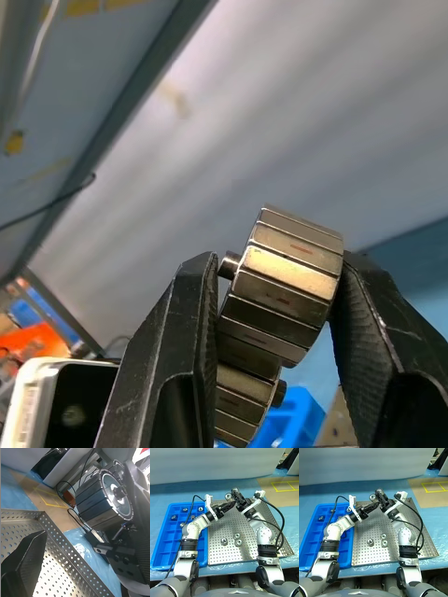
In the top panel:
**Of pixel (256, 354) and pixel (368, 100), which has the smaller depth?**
That's pixel (256, 354).

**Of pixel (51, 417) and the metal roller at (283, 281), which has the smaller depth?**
That's the metal roller at (283, 281).

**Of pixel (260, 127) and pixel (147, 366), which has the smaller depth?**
That's pixel (147, 366).

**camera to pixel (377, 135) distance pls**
About 48.0 cm.

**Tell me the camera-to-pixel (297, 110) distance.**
Close to 51.7 cm.

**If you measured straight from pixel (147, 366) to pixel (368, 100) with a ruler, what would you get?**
Around 48.0 cm.

